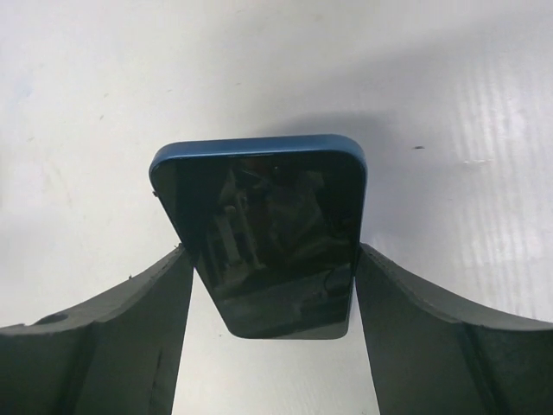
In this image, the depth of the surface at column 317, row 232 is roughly thirteen centimetres.
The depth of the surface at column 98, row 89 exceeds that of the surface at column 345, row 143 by thirteen centimetres.
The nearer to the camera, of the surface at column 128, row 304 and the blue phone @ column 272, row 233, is the surface at column 128, row 304.
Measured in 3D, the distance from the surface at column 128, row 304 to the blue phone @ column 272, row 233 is six centimetres.
